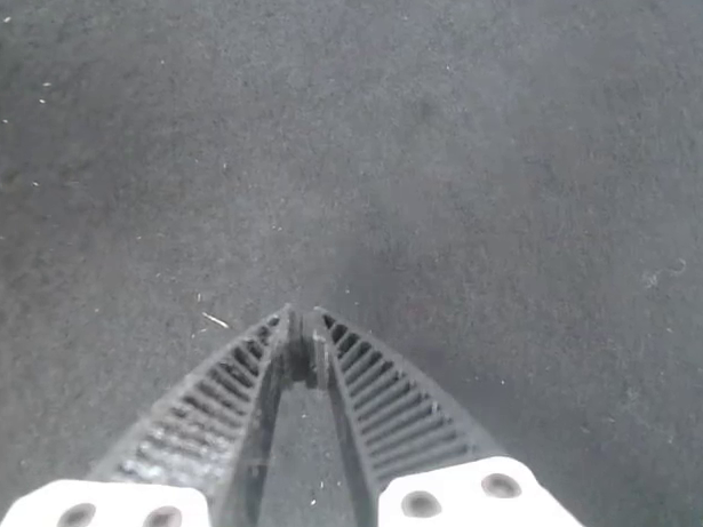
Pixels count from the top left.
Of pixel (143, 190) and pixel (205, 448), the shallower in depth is pixel (205, 448).
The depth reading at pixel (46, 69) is 173mm.
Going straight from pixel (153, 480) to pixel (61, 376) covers 95mm.
